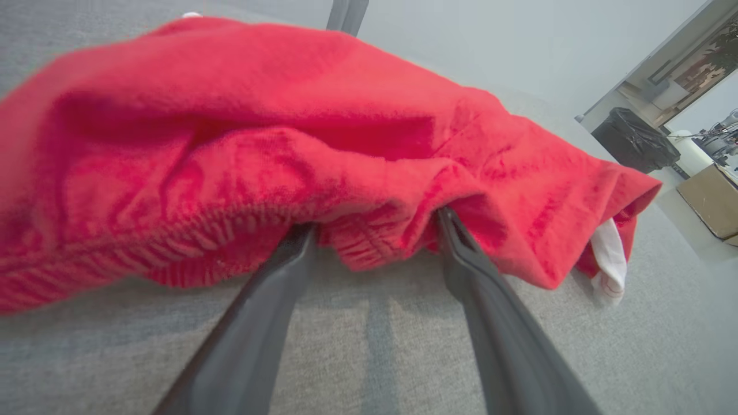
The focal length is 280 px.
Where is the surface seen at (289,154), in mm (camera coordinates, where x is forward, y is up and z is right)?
(76, 11, -22)

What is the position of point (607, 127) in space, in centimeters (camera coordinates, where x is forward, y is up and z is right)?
(104.1, 26.0, 89.9)

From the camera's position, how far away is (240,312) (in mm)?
64

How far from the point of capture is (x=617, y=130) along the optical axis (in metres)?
1.01

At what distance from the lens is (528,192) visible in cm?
15.5

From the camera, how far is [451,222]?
0.304 ft

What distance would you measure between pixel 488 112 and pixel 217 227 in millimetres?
126

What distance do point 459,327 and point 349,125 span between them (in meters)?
0.12

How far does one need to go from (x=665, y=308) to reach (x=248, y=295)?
14.25 inches

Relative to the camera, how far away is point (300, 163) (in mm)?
76

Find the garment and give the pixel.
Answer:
(288, 143)

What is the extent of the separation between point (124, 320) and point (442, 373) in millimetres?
128

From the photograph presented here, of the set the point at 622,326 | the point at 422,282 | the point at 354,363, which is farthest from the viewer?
the point at 622,326

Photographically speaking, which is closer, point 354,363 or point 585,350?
point 354,363

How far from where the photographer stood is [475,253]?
0.08 m

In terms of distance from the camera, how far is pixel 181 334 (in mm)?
96

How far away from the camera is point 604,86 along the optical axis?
96.8 cm

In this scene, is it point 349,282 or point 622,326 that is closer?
point 349,282
